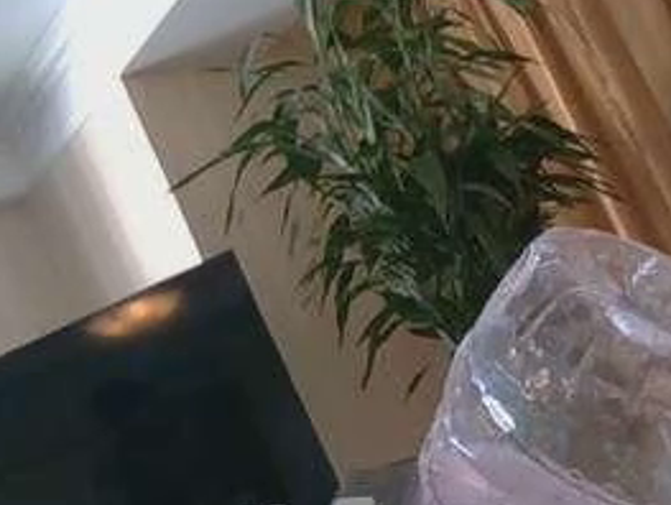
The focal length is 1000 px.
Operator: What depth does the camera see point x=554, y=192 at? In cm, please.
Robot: About 240.9cm
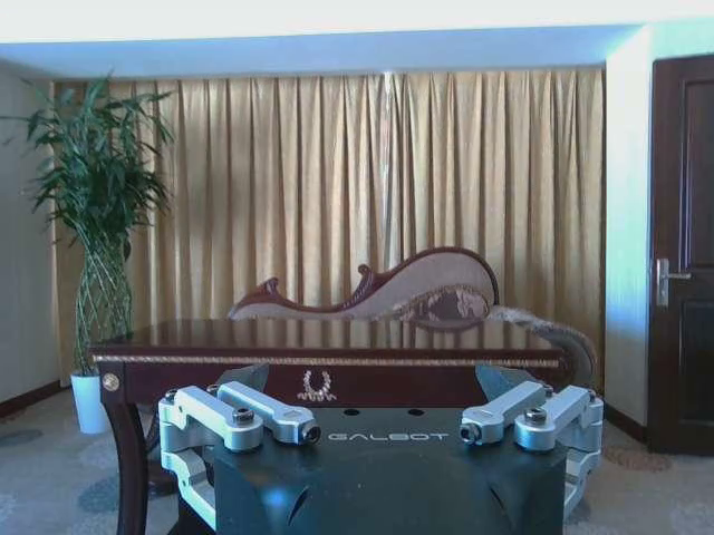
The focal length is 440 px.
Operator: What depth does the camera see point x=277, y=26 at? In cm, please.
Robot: About 240.3cm
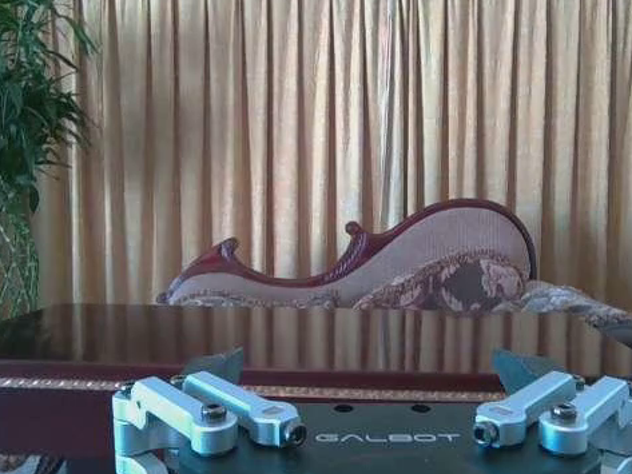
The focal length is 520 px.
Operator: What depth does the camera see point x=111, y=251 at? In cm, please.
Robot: About 305.6cm
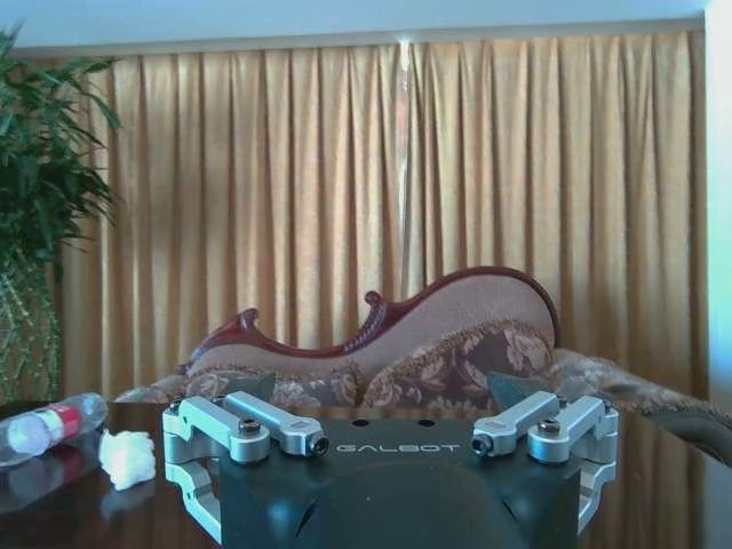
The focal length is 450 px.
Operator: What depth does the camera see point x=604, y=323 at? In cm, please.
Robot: About 247.6cm
